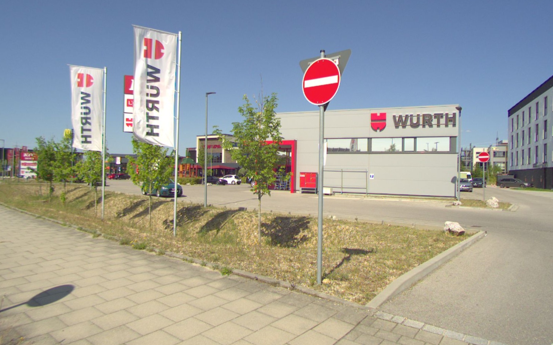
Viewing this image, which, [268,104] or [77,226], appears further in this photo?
[268,104]

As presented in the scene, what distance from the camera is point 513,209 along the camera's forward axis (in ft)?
58.9

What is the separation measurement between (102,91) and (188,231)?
8.04 metres

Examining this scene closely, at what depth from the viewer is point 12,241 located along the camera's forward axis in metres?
7.17

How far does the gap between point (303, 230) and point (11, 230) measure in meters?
8.76

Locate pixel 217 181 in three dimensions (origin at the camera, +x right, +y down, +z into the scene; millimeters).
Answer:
(-8454, 1290, 52038)

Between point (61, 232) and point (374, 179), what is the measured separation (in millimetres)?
23770

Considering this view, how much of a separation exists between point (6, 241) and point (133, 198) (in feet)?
61.4

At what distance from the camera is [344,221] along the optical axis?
44.5 feet

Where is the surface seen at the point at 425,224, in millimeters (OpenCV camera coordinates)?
(4958, 1671, 12156)

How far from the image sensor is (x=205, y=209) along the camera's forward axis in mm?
18578

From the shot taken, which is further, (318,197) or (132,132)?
(318,197)

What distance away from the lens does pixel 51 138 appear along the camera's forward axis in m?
32.0

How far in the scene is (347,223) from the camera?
12.8 m

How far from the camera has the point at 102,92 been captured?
59.1 ft

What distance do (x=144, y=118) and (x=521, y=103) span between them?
7105 cm

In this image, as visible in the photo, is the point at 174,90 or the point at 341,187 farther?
the point at 341,187

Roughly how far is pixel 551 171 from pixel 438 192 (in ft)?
109

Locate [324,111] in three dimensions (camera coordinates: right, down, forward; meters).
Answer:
(3.95, -4.81, 29.82)

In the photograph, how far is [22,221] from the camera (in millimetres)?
9828

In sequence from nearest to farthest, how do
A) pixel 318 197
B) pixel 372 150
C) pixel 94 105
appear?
pixel 94 105
pixel 318 197
pixel 372 150

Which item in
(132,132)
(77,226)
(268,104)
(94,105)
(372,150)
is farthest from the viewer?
(372,150)

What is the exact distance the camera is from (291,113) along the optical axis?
1218 inches
